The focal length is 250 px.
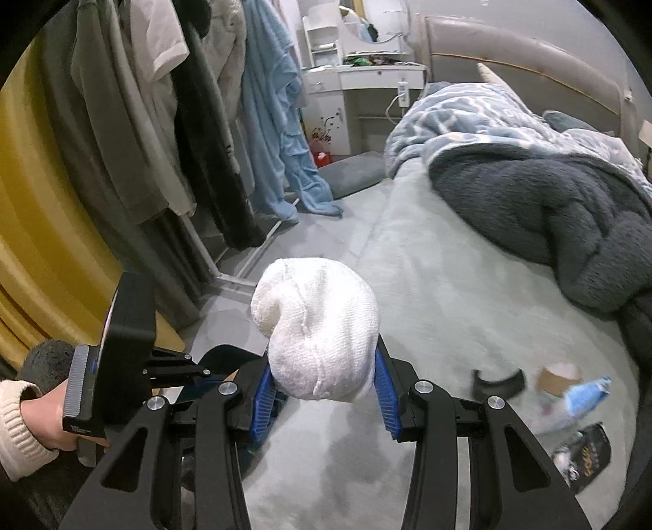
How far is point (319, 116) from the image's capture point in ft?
4.374

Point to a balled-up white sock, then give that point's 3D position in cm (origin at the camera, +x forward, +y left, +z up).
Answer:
(318, 330), at (8.9, 0.3, -2.0)

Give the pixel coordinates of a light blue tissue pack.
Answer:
[578,398]

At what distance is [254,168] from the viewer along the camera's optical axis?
963 millimetres

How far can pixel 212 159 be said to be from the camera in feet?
1.504

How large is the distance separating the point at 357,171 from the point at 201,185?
977 millimetres

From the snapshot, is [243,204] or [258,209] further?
[258,209]

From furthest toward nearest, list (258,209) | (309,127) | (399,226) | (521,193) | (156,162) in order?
(309,127) → (258,209) → (156,162) → (399,226) → (521,193)

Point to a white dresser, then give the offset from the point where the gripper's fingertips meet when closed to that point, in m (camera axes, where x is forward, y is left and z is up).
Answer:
[359,85], offset (0.977, -0.189, 1.106)

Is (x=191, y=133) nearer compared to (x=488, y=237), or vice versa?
(x=488, y=237)

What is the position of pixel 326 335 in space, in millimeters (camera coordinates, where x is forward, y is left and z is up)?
(87, 0, -22)

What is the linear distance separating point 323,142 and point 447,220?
1384 mm

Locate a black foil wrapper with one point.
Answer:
[587,453]

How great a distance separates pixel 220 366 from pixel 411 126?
747 mm

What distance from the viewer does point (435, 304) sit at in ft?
0.775

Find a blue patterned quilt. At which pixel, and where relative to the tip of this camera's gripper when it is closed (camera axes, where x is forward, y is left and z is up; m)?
[481, 118], offset (0.285, -0.363, 0.401)

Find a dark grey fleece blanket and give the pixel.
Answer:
(549, 203)

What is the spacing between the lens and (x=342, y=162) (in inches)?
53.84

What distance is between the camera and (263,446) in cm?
18.9

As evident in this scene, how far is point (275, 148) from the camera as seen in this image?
3.020 ft

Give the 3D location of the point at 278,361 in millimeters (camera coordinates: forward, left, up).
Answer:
(85, 17, -31)

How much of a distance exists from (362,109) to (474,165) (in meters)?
1.452

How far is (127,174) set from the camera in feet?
1.144
